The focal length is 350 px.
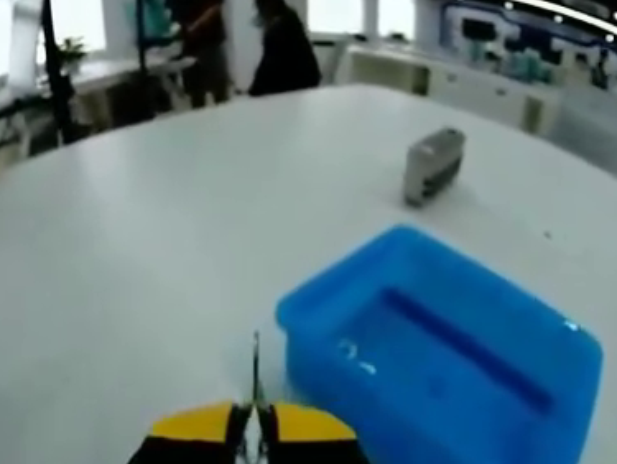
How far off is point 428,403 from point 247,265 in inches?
6.79

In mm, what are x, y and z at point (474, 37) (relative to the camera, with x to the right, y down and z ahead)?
(2437, -2650, 3920)

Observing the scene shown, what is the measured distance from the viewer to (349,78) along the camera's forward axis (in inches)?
112.98

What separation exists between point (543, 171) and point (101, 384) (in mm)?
701

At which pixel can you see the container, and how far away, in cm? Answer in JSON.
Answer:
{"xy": [443, 364], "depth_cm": 20.4}

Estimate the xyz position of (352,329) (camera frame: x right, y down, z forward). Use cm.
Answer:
(3.1, 6.5, 22.6)

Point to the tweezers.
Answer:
[257,389]

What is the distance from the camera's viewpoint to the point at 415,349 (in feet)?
0.700

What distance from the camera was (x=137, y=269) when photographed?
0.856 ft

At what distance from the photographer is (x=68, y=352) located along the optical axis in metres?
0.181

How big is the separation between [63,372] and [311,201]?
0.284 metres

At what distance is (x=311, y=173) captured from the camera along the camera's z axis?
43.4 centimetres

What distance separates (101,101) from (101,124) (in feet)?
0.587

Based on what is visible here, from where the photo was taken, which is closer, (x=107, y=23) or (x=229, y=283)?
(x=229, y=283)

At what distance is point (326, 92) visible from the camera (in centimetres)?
88.8

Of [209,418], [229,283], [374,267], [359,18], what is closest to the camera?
[209,418]

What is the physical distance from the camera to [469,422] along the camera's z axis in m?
0.169

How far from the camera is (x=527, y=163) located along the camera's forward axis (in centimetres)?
56.0

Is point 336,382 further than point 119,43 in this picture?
No
